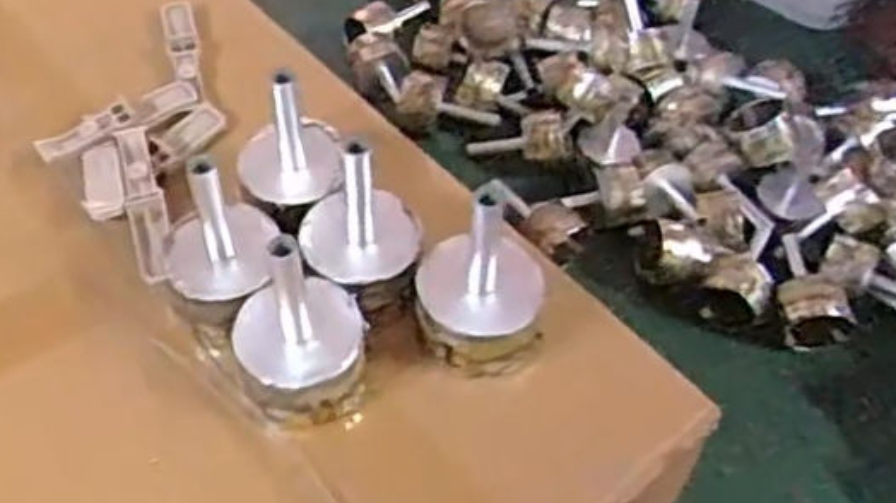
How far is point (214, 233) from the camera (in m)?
0.486
